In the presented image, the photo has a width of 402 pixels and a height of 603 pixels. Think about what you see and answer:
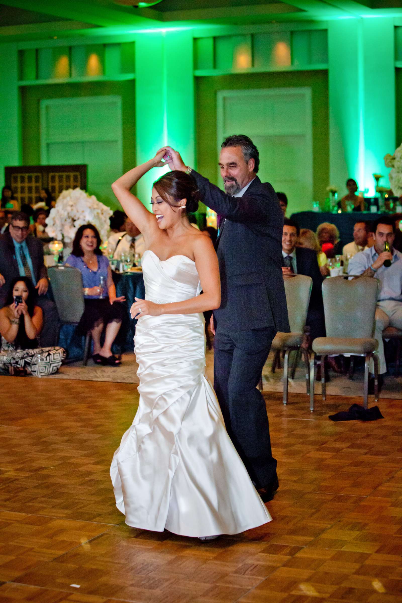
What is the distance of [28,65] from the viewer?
1616 cm

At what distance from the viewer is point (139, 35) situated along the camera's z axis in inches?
595

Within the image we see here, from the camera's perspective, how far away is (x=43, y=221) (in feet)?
37.9

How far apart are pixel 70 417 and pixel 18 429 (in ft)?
1.34

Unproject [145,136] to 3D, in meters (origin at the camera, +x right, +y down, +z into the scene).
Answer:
(-1.13, -3.38, 15.33)

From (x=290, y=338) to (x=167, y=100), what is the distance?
10907 millimetres

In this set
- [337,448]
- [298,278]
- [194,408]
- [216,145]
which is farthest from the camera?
[216,145]

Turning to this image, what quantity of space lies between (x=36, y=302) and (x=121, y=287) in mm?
889

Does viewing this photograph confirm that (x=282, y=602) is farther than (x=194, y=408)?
No

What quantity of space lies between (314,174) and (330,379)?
9.27m

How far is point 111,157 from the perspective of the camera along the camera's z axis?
1598 cm

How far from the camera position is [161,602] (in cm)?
243

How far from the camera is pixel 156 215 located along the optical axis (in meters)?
3.04

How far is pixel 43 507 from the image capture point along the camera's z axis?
336cm

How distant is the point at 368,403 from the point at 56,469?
2.41 meters

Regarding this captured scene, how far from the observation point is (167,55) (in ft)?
49.5

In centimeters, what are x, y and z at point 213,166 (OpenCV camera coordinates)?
(25, -278, 1543)

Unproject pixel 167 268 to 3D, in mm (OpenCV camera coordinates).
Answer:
(-134, -133, 3012)

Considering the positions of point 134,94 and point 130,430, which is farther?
point 134,94

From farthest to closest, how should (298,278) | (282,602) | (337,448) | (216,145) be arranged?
1. (216,145)
2. (298,278)
3. (337,448)
4. (282,602)

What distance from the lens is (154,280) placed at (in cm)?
305

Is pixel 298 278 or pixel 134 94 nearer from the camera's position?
pixel 298 278

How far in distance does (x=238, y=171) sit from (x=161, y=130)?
12443 mm
